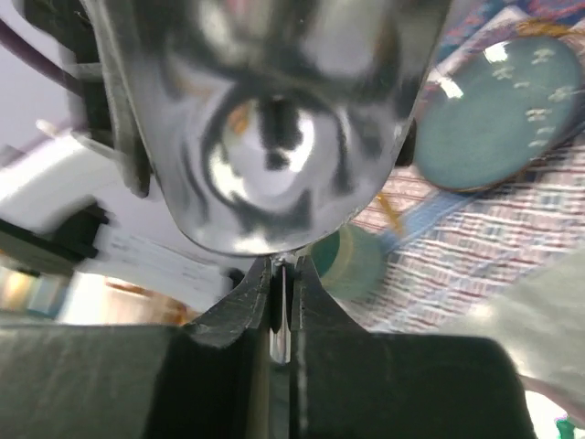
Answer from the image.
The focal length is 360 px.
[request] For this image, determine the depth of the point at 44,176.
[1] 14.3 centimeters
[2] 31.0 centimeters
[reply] [2] 31.0 centimeters
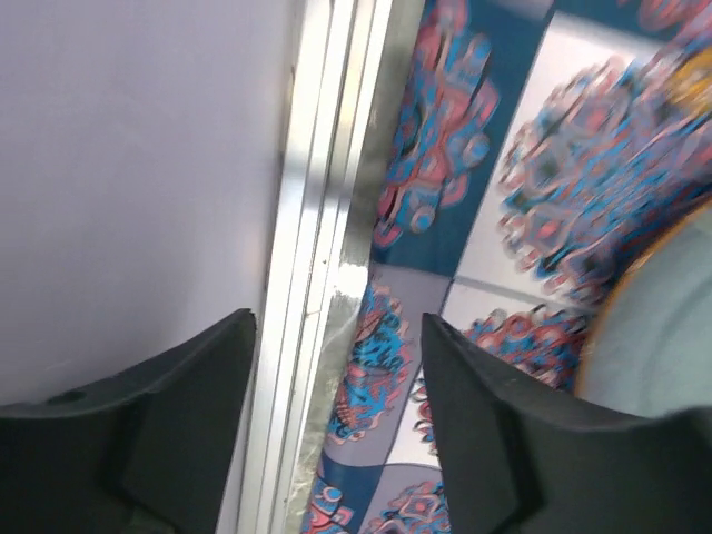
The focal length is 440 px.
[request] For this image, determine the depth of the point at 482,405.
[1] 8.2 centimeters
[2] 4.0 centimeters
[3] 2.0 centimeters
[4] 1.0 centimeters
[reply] [1] 8.2 centimeters
